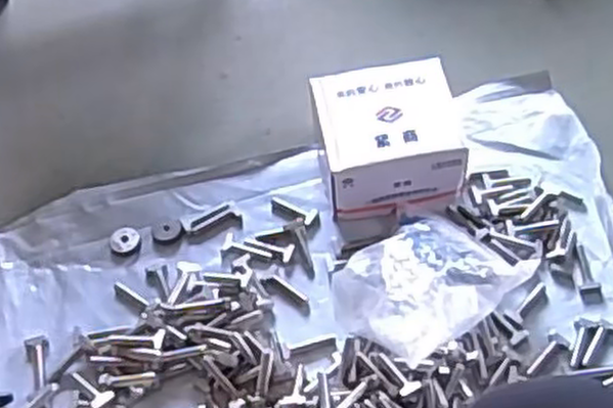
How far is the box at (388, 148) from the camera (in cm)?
85.6
